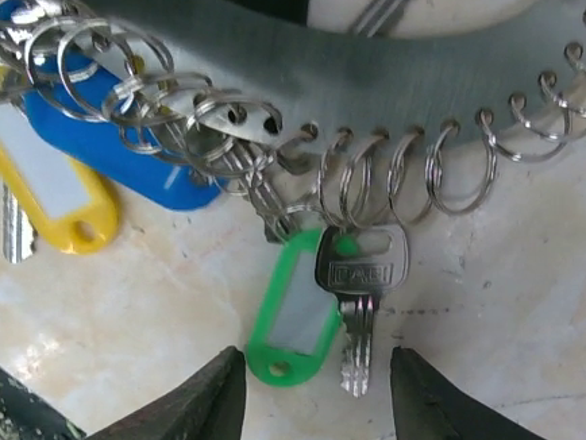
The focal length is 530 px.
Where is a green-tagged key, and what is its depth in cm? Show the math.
Position in the image: (297, 325)
Edge pixels: (264, 296), (339, 323)
Size in the image = √((339 − 264)² + (323 − 296)²) = 80 px
Actual size ≈ 2.2 cm
Distance = focal length × actual size ÷ size in the image = 530 × 2.2 ÷ 80 = 14.6 cm
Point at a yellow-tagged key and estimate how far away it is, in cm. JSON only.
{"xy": [66, 201], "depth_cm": 13.4}
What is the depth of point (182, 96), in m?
0.118
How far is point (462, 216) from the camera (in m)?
0.137
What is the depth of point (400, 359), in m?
0.131
